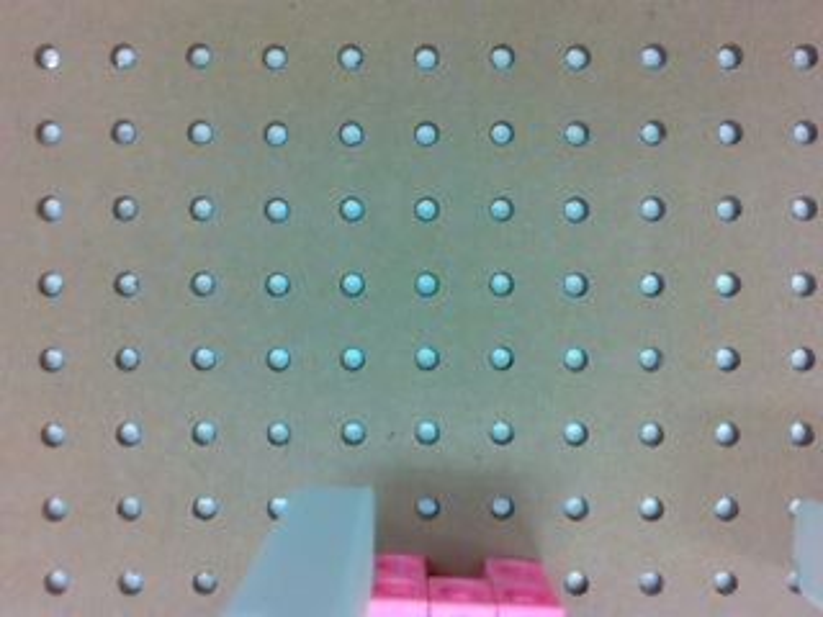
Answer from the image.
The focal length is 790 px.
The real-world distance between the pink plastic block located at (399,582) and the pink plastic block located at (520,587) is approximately 1.5 inches.
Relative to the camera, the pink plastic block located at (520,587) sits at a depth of 9.6 inches.
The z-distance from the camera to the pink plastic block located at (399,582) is 9.6 inches.
